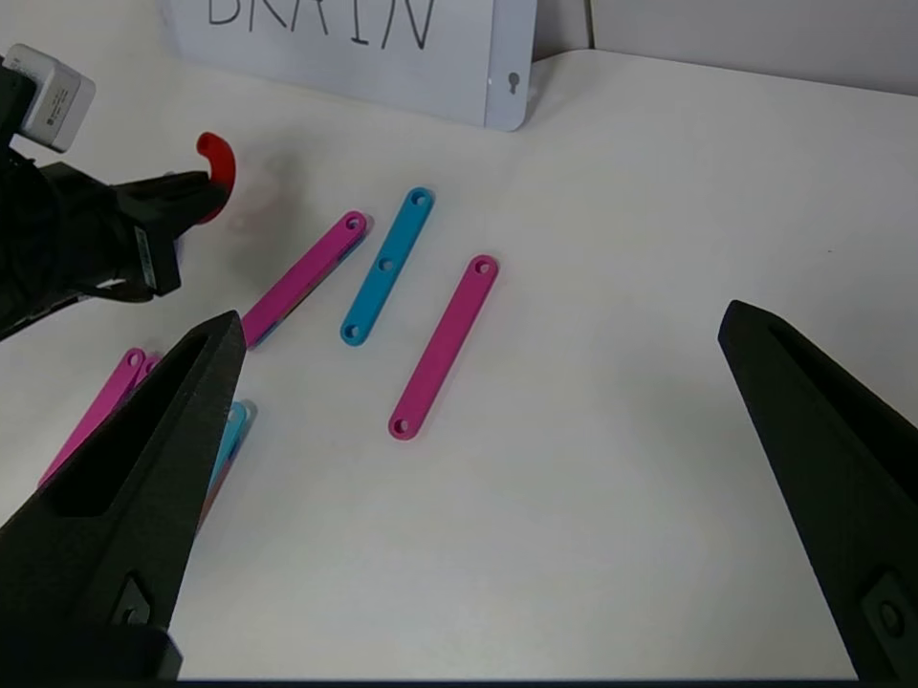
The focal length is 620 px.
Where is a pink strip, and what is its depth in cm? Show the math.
Position in the image: (466, 302)
Edges: (397, 439), (489, 256)
Size in the image = √((489 − 397)² + (439 − 256)²) = 205 px
Real size ≈ 13.0 cm
Depth = focal length × real size ÷ size in the image = 620 × 13.0 ÷ 205 = 39.3 cm
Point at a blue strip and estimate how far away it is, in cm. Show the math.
Position in the image: (419, 202)
Edges: (348, 344), (425, 189)
Size in the image = √((425 − 348)² + (344 − 189)²) = 173 px
Real size ≈ 12.0 cm
Depth = focal length × real size ÷ size in the image = 620 × 12.0 ÷ 173 = 43.0 cm
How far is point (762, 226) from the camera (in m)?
0.359
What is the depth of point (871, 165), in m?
0.349
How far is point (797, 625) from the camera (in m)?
0.302
